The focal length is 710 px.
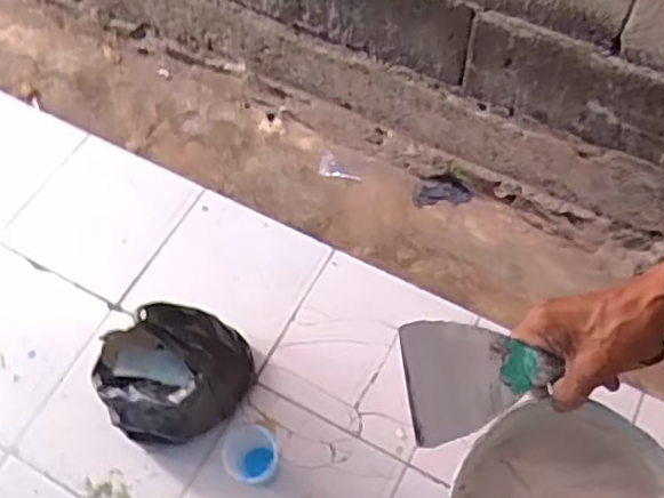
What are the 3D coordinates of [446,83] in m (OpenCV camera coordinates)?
(0.216, -0.313, 1.336)

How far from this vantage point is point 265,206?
152.2cm

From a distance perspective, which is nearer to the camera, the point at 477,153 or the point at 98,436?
the point at 98,436

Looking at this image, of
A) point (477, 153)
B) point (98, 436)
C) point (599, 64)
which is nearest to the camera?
point (599, 64)

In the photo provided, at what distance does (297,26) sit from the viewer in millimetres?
1414

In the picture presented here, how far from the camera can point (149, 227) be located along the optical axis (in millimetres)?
1466

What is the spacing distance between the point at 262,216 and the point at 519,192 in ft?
1.77

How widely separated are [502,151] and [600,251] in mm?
291

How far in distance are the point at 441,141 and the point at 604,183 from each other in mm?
332

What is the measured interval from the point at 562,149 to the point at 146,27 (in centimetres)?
100.8

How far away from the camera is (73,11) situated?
70.90 inches

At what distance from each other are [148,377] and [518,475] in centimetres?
80.4

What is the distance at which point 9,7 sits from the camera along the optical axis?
6.034 feet

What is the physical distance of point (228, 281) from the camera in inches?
55.06

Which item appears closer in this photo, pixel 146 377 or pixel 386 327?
pixel 146 377

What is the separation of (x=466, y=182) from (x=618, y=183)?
31.8 centimetres

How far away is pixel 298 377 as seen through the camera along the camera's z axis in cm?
131.9

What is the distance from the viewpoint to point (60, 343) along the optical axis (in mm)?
1382

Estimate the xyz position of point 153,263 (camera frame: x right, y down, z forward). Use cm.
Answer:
(-35.6, 2.8, 141.1)

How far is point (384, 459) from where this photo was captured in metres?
1.23

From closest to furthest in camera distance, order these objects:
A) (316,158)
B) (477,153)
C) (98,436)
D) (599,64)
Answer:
(599,64), (98,436), (477,153), (316,158)

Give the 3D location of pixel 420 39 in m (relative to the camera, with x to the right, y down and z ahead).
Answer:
(0.159, -0.380, 1.279)

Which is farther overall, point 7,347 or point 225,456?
point 7,347
